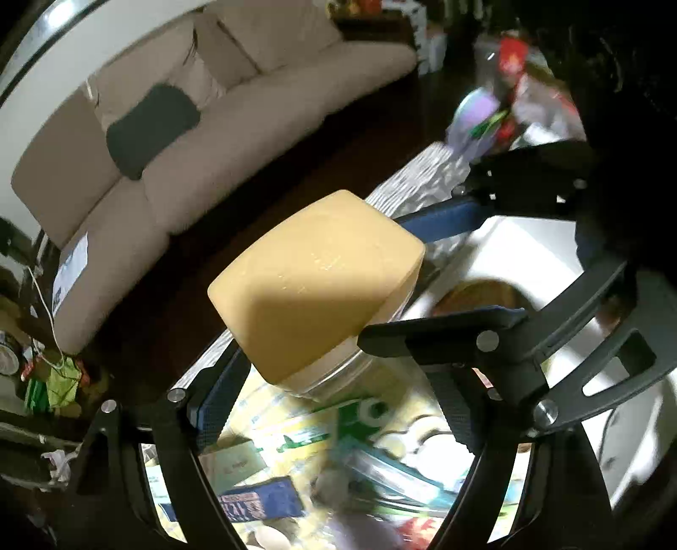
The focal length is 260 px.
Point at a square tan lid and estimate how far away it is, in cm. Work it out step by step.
Position in the image: (315, 284)
Edge pixels: (234, 336), (401, 227)
Apparent span = √((401 − 234)² + (336 − 227)²) = 199 px
Actual span ≈ 9.4 cm
Depth = focal length × actual span / apparent span = 260 × 9.4 / 199 = 12.3 cm
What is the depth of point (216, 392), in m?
0.08
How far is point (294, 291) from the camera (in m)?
0.11
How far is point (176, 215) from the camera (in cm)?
61.6
